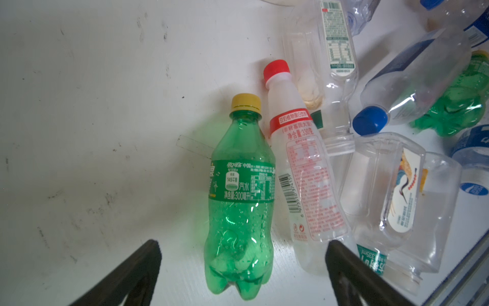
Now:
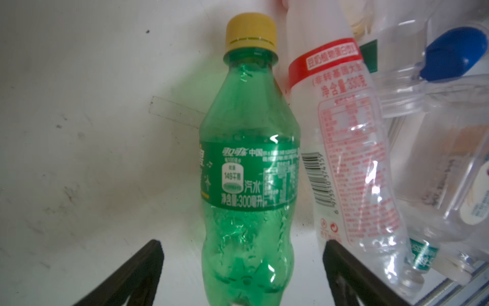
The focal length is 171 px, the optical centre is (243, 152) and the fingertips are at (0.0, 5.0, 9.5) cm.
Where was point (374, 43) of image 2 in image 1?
[319, 111]
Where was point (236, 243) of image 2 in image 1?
[232, 227]
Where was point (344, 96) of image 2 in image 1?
[300, 139]
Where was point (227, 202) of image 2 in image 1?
[227, 196]
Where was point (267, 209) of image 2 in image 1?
[253, 202]
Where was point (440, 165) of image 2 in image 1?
[370, 190]
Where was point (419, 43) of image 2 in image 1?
[345, 113]
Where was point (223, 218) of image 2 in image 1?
[224, 209]
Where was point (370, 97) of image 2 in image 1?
[316, 140]
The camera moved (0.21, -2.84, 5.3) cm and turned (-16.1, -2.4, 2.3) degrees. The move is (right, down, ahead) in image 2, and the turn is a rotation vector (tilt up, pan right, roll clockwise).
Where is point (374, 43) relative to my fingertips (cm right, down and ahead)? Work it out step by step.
In image 1: (319, 111)
Lens distortion: small
Corrected for the turn = (319, 111) rotated by (16.1, 2.4, -2.3) degrees = (335, 50)
Disparity in x = 335 - 374 = -39 px
Pixels from centre = 335 - 243 = 92 px
Depth = (focal length × move right - pixels from centre × move ahead) / disparity = (171 × 0.21 - 92 × 5.3) / (-39) = (35.91 - 487.6) / (-39) = -451.69 / (-39) = 11.6 cm
Right of the camera ≈ 8.9 cm
Down from the camera ≈ -6.9 cm
Offset = (right, down, depth) - fingertips = (8.9, -6.9, 11.6) - (0.0, 5.0, 9.5) = (8.9, -11.9, 2.1) cm
Would closing now pinch that exact spot? no
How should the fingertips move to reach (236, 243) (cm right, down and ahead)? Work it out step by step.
In image 1: (232, 227)
Lens distortion: small
Corrected for the turn = (232, 227) rotated by (16.1, 2.4, -2.3) degrees = (242, 175)
Disparity in y = 175 - 243 = -68 px
Pixels from centre = 175 - 152 = 23 px
Depth = (focal length × move down - pixels from centre × move ahead) / disparity = (171 × (-2.84) - 23 × 5.3) / (-68) = (-485.64 - 121.9) / (-68) = -607.54 / (-68) = 8.9 cm
Right of the camera ≈ -0.4 cm
Down from the camera ≈ 4.5 cm
Offset = (right, down, depth) - fingertips = (-0.4, 4.5, 8.9) - (0.0, 5.0, 9.5) = (-0.4, -0.5, -0.6) cm
Would closing now pinch that exact spot? yes
